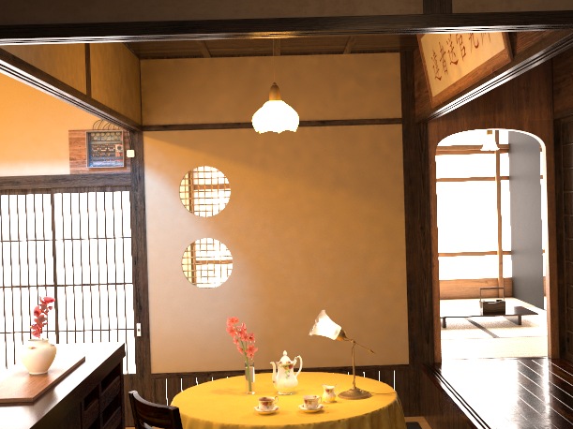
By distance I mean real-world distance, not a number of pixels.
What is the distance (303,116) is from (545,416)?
3067 mm

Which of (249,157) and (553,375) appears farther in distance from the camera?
(249,157)

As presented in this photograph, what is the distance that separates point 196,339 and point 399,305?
5.59 feet

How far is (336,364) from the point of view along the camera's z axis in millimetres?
6906

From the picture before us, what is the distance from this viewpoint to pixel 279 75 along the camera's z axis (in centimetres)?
687

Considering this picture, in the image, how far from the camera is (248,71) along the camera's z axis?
6.86 m

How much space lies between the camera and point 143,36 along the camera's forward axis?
9.80 feet

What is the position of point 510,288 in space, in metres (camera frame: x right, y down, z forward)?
(3.02, 0.99, 11.15)

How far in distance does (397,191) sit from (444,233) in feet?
28.5

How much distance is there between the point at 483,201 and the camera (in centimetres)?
1540

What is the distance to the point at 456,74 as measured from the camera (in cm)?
510

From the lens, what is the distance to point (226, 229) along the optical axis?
271 inches

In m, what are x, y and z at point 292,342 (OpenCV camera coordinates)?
(0.05, 1.06, 6.90)

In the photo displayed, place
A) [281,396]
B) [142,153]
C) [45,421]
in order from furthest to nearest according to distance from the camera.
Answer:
[142,153] > [281,396] > [45,421]

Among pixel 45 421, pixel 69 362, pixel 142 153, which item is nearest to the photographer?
pixel 45 421

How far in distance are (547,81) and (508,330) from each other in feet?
9.11

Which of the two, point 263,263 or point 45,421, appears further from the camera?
point 263,263

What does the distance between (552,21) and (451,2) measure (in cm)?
37

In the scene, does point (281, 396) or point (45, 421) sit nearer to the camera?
point (45, 421)

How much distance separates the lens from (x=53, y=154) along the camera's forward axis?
22.5 ft

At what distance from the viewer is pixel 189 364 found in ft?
22.6

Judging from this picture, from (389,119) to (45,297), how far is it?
3.46 m

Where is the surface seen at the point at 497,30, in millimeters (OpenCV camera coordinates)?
(781, -682, 3065)
